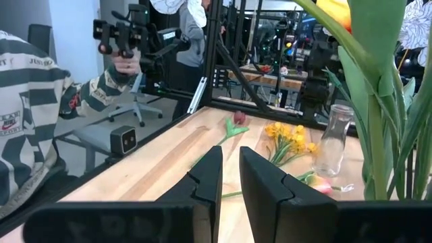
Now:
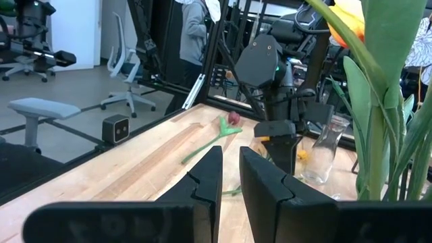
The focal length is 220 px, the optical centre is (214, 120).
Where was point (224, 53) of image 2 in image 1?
[223, 54]
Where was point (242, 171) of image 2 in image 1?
on the gripper
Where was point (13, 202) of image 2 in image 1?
hidden
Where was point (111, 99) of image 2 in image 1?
[118, 111]
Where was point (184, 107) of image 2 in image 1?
[189, 112]
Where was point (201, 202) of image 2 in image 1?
on the gripper
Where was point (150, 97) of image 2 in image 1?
[156, 105]
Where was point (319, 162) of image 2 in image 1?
[329, 153]
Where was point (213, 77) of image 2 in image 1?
[216, 78]
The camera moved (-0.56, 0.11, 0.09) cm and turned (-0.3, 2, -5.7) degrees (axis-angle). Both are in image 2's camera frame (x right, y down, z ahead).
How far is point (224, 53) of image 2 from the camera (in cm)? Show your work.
In image 1: (223, 54)
Lens distortion: small
Without the rotation = (223, 54) rotated by (0.3, -2, 5.7) degrees = (222, 54)
Disparity in x = 222 − 224 = -2 px, too small to triangulate
Estimated depth ≈ 75.1 cm
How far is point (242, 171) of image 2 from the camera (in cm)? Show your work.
In image 1: it moves with the camera, so can't triangulate
Estimated depth ≈ 9.7 cm
